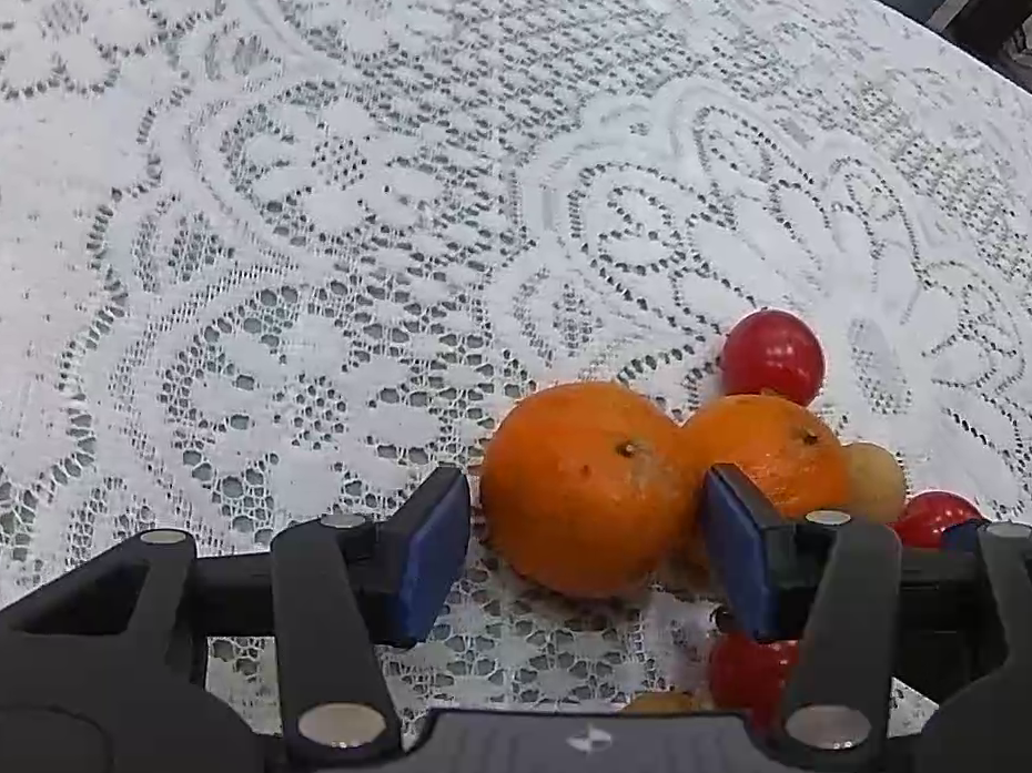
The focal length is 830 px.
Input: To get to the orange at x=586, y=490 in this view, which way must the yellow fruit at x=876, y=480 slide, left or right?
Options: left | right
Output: left
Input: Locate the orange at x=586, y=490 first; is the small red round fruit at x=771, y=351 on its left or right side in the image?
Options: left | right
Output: right
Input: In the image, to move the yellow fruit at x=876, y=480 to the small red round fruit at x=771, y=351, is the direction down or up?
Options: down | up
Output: up
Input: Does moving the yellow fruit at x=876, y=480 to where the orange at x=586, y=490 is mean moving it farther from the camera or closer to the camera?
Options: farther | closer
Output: closer
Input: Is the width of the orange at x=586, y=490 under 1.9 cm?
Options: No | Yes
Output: No
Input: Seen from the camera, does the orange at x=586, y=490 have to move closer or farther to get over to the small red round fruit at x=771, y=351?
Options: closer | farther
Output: farther
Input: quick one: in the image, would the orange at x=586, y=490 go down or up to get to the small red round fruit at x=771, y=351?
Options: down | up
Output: up
